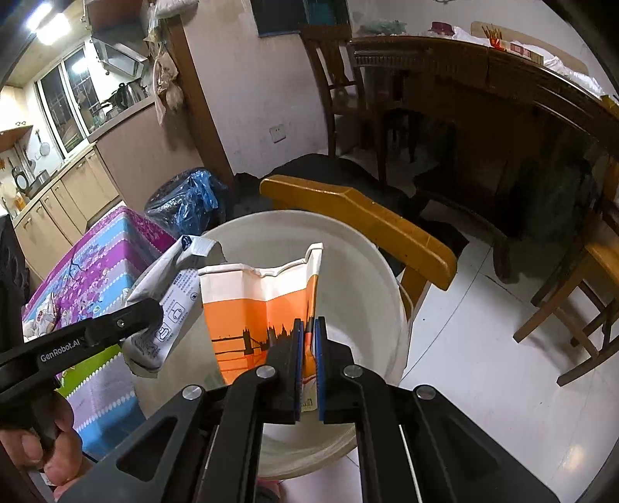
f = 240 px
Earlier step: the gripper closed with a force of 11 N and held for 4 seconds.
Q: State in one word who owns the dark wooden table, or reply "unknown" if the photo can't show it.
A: Unknown
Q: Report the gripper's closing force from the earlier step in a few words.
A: 11 N
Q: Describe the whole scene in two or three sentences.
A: A black gripper reaches over a large pale round container, with an orange and white packet and a silvery packet in front of it. Around it are wooden chairs, a dark wooden table and a colourful striped cloth on a white tiled floor. A kitchen area with pale cabinets and a window is at the upper left.
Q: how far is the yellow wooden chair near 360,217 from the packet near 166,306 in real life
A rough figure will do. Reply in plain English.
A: Around 205 mm, point to point.
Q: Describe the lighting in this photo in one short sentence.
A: Bright light shows at the upper left, while the area under the dark table is in shadow.
